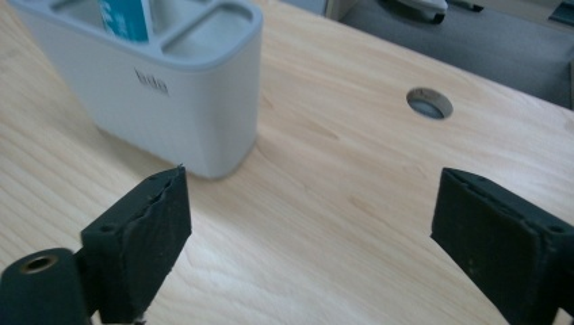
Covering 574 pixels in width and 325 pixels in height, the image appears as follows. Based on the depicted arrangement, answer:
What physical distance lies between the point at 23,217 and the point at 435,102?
0.39 meters

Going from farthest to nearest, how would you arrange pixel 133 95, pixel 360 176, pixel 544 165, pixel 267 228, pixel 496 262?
pixel 544 165
pixel 360 176
pixel 267 228
pixel 133 95
pixel 496 262

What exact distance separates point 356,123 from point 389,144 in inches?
1.45

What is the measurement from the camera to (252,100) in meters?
0.21

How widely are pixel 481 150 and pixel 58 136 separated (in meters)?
0.39

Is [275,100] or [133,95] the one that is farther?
[275,100]

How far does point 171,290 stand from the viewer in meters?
0.19

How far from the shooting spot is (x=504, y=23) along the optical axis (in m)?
1.68

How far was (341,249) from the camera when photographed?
0.698 ft

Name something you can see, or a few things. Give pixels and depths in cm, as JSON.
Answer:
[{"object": "grey holder", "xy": [168, 87], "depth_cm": 16.5}]

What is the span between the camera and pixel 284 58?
0.34 meters

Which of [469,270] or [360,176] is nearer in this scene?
[469,270]

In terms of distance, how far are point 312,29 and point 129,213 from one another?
1.226 ft

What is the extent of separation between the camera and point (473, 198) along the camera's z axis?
0.242 feet

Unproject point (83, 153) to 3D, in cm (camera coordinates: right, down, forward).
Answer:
(-16.9, -0.7, 24.3)

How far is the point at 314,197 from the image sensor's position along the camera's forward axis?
9.33 inches

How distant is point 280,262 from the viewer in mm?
205

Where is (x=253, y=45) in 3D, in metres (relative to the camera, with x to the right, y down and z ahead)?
(-0.019, -0.069, 0.174)
